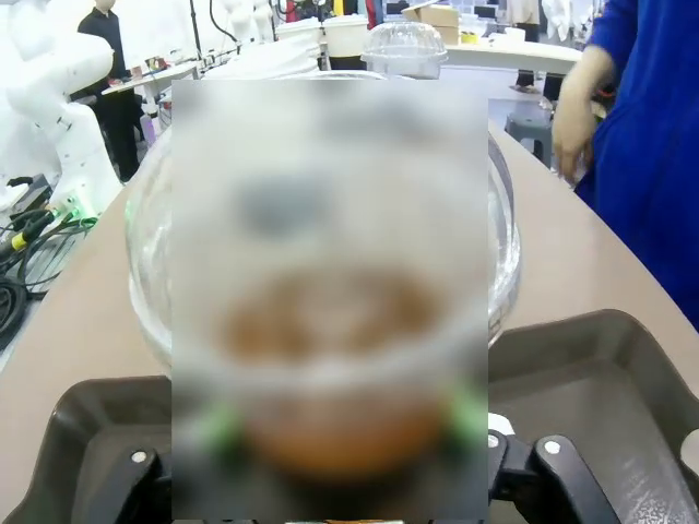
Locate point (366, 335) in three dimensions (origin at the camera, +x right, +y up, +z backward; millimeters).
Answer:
(3, -12, -78)

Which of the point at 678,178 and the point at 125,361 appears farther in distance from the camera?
the point at 678,178

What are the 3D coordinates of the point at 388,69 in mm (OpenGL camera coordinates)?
(37, 201, -353)

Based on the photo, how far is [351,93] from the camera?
0.081 m

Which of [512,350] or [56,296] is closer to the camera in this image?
[512,350]

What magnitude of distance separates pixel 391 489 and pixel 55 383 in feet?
0.959

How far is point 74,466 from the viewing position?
0.180 m

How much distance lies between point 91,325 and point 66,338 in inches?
1.09

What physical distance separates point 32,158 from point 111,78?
44.36 inches

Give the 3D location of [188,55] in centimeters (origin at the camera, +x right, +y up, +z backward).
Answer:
(-105.5, 142.5, -215.9)

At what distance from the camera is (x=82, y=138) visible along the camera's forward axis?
641 mm

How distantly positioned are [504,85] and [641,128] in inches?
186.26

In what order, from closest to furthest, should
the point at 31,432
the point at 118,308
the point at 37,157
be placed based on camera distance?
the point at 31,432 → the point at 118,308 → the point at 37,157

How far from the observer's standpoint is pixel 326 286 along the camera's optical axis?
0.079 meters

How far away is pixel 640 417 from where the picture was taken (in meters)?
0.184

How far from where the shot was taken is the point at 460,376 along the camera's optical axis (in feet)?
0.259

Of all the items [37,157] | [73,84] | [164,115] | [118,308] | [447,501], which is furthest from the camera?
[37,157]

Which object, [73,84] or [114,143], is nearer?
[73,84]

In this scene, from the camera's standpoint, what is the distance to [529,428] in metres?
0.194

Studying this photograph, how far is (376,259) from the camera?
0.080 metres

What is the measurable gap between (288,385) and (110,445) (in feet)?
0.654

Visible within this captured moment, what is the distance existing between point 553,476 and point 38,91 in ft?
2.861

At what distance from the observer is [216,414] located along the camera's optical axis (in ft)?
0.251
